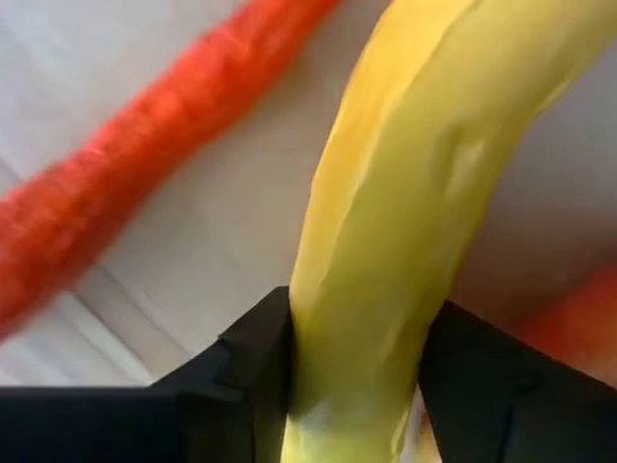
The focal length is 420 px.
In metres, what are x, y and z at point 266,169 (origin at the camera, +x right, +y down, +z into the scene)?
(-0.011, -0.017, 0.112)

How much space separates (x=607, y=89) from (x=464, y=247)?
0.075 meters

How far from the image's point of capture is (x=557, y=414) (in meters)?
0.049

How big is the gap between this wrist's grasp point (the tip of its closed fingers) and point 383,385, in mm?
27

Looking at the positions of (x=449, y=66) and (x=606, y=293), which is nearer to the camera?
(x=449, y=66)

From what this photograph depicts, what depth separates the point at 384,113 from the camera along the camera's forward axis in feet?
0.222

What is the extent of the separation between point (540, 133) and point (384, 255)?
72 millimetres

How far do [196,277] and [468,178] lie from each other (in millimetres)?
81

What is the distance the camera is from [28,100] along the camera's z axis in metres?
0.103

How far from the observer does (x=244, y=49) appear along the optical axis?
0.311ft

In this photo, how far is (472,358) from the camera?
0.069 meters

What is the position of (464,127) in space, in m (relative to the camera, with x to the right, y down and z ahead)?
(0.025, -0.017, 0.066)

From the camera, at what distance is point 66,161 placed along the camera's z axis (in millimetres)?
98

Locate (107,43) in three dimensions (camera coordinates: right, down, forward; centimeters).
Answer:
(-4.8, -4.5, 10.0)

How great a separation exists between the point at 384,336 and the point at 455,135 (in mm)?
39

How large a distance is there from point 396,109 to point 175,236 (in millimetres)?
74

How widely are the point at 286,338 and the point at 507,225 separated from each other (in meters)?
0.076

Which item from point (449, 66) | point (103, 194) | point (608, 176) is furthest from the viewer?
point (608, 176)

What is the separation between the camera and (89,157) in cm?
9.5

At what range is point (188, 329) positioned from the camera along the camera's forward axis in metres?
0.125

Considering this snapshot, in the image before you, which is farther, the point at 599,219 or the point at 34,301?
the point at 599,219

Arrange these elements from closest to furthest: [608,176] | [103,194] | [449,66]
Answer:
[449,66]
[103,194]
[608,176]

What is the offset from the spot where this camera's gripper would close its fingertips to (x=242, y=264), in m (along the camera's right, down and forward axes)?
(-0.032, -0.011, 0.011)

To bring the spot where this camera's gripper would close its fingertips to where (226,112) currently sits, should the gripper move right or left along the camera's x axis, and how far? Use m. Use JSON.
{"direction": "left", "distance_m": 0.033}

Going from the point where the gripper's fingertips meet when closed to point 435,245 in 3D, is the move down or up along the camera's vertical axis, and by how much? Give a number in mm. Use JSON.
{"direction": "up", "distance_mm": 17}

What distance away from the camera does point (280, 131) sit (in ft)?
0.358
